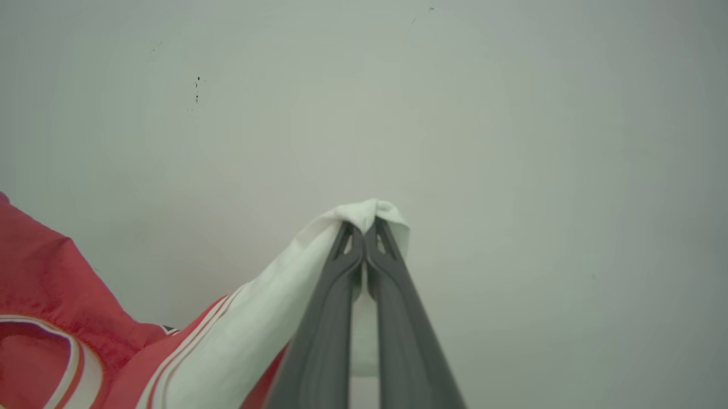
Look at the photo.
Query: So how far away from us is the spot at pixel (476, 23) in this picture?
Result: about 13.4 in
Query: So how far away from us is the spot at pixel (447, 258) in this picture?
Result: about 13.8 in
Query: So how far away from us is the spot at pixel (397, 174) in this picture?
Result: about 13.8 in
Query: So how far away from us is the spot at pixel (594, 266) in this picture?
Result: about 12.5 in
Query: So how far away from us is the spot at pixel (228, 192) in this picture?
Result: about 15.8 in
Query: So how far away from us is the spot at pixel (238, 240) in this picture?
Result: about 16.0 in
